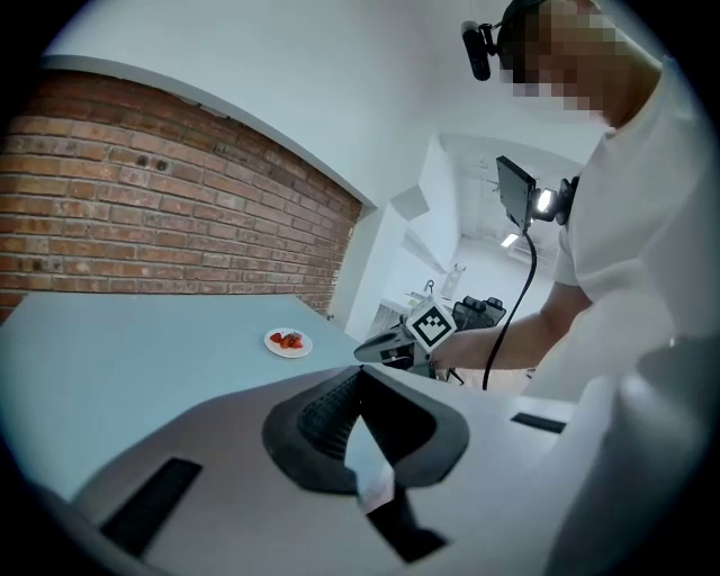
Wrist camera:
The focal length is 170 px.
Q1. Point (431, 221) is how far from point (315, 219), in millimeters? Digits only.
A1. 1744

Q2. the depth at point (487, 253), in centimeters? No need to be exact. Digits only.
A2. 486

